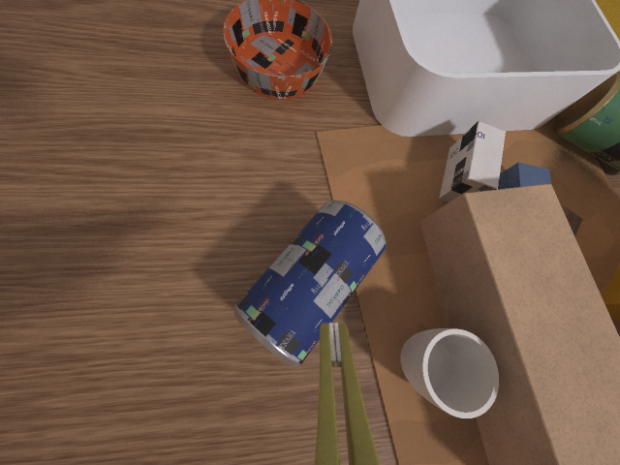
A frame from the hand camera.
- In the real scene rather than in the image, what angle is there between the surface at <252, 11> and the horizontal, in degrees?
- 80°
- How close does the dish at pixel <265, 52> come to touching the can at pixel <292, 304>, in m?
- 0.140 metres
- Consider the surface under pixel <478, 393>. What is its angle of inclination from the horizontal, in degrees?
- 88°
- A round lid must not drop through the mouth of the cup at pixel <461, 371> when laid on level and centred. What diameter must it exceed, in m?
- 0.051 metres
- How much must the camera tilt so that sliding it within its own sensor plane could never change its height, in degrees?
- 18°
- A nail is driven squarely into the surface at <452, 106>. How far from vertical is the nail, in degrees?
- 90°
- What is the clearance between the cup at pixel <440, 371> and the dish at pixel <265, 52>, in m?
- 0.269 metres
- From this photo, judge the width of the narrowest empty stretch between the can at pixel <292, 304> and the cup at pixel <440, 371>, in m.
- 0.063 metres
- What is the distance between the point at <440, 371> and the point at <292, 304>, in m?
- 0.155 metres
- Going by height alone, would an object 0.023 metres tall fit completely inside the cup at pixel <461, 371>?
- yes
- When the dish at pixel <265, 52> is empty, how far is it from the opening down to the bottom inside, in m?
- 0.037 metres
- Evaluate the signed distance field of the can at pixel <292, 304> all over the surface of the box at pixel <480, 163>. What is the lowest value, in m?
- 0.104 metres
